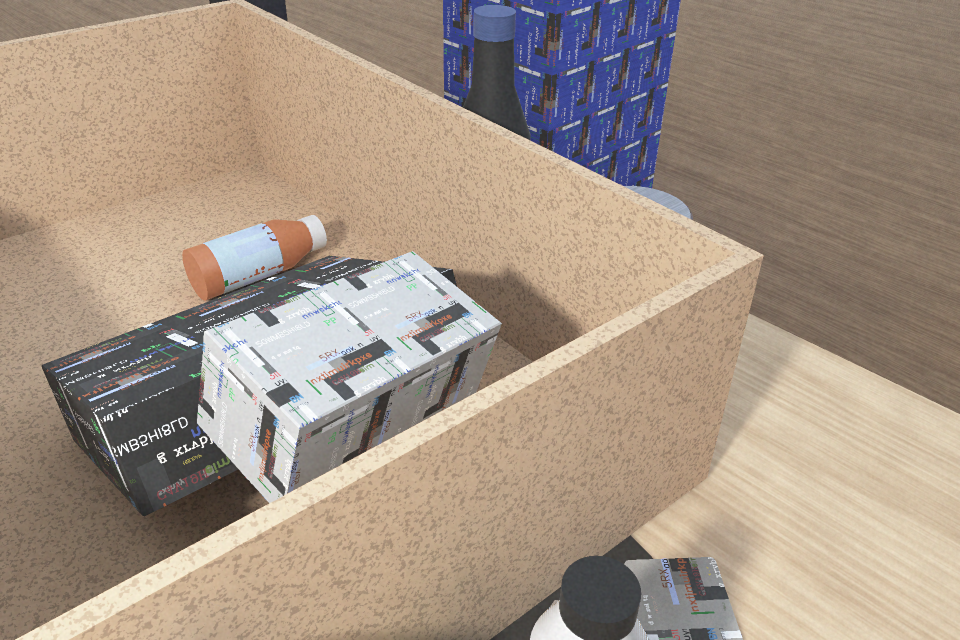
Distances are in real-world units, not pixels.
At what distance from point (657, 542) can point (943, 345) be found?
149.1cm

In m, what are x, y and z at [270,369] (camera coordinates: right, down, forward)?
(-0.091, 0.022, 0.364)

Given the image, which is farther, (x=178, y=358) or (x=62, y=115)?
(x=62, y=115)

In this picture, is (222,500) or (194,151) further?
(194,151)

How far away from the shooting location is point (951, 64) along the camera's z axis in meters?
3.117

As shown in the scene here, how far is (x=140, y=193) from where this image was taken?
82.8cm

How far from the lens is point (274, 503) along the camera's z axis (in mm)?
300

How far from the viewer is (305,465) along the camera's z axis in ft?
1.205

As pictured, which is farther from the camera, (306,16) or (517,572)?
(306,16)

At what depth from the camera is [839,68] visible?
10.050ft

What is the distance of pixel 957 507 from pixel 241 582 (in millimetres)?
453

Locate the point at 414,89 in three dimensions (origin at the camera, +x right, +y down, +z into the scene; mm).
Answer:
(-49, -173, 626)

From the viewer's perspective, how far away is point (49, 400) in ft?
1.934

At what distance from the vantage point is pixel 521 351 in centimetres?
63.9

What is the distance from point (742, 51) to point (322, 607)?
128.54 inches

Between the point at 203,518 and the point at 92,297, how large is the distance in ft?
0.911

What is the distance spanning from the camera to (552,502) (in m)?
0.420
